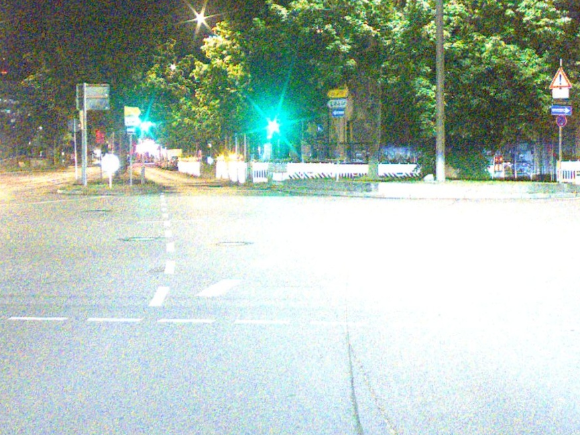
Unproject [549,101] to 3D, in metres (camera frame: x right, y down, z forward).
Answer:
(10.48, -4.47, 42.46)

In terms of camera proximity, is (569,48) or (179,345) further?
(569,48)

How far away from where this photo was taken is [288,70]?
57.5m

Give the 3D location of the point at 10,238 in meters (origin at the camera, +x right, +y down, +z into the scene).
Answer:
(-5.08, 0.35, 20.01)

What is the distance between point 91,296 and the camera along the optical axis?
1166 centimetres

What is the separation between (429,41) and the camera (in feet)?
153

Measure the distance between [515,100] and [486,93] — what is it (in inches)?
79.5

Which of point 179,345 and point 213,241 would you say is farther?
point 213,241

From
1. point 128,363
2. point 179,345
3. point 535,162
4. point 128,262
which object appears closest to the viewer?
point 128,363

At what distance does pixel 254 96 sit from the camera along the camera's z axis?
5599 cm

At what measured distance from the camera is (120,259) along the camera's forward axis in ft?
51.3

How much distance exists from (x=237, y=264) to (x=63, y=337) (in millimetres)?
5979

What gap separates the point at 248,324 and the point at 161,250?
750 centimetres

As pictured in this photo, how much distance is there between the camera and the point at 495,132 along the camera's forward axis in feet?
156

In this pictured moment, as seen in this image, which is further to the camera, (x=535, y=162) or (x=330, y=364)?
(x=535, y=162)

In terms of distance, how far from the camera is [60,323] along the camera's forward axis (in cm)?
995

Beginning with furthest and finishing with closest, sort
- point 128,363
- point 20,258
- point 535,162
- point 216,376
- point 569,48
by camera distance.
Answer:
1. point 535,162
2. point 569,48
3. point 20,258
4. point 128,363
5. point 216,376

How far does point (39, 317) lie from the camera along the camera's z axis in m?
10.2

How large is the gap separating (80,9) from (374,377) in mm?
52902

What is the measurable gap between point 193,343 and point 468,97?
35.4 metres

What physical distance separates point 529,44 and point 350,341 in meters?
37.3

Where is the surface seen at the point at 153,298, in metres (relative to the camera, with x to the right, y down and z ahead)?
(-1.43, 0.80, 11.42)

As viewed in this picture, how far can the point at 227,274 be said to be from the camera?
535 inches
